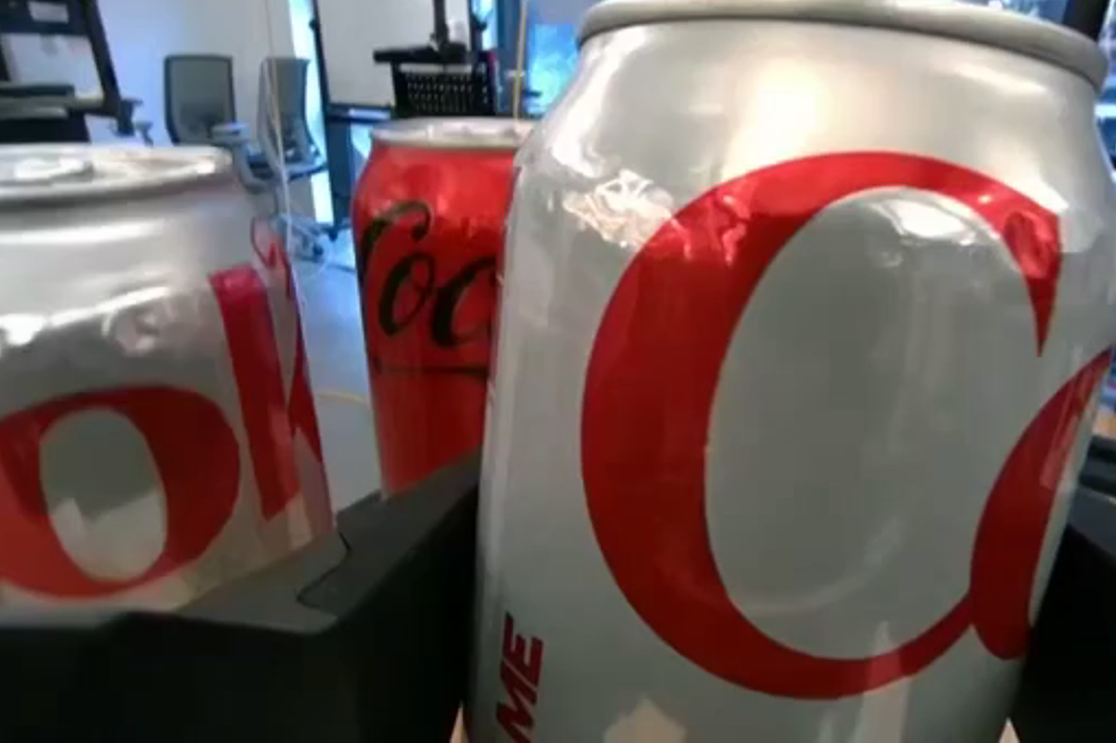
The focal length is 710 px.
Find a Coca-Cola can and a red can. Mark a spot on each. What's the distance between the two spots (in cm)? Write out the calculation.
Coca-Cola can: at (816, 270), depth ~ 5.7 cm
Red can: at (435, 183), depth ~ 15.2 cm
Gap across the image ~ 6.4 cm
Depth gap = 15.2 - 5.7 = 9.5 cm
Straight-line distance = sqrt(gap across the image**2 + depth gap**2) = sqrt(6.4**2 + 9.5**2) = 11.5 cm
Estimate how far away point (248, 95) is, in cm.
395.5
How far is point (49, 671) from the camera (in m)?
0.036
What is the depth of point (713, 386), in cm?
6.0
